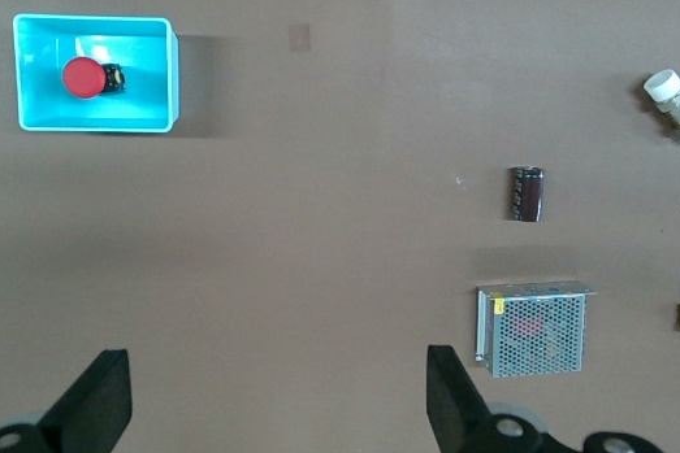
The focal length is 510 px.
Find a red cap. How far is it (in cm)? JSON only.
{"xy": [82, 75], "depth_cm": 46.4}
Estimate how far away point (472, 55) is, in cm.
56.8
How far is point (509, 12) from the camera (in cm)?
56.4
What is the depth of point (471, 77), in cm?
57.1
